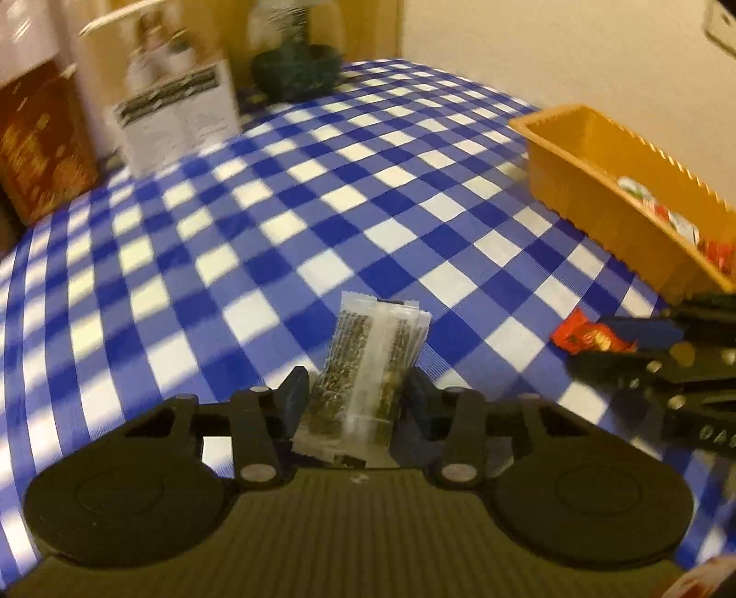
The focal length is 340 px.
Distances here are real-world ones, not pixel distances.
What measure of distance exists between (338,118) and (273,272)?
242mm

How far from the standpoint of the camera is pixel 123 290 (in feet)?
0.68

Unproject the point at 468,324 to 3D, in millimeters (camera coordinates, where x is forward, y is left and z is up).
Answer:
(192, -64, -20)

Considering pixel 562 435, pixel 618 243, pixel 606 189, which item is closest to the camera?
pixel 562 435

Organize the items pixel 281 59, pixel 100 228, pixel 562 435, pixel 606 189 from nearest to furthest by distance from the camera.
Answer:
pixel 562 435 → pixel 606 189 → pixel 100 228 → pixel 281 59

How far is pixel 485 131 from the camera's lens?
1.183 ft

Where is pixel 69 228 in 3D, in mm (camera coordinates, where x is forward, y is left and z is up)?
(252, 292, 63)

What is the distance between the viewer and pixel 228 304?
0.666ft

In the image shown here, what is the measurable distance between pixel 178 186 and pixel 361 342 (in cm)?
25.0

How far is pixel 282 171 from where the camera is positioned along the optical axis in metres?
0.29

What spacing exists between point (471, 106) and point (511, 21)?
187 mm

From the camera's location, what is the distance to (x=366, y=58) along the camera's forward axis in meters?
0.55

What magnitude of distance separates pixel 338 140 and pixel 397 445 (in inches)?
11.55

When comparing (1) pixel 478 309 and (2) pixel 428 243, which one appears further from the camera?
(2) pixel 428 243

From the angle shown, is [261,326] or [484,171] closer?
[261,326]

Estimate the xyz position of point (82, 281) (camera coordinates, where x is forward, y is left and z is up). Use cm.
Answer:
(21.0, 22.2, 0.8)

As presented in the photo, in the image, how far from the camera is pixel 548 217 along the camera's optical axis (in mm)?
259

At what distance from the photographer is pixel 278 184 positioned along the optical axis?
281 millimetres

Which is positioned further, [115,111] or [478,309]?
[115,111]

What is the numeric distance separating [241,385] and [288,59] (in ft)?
1.27

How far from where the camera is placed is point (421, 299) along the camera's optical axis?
0.20 metres

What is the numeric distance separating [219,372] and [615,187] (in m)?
0.28

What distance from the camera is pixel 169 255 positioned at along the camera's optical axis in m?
0.23
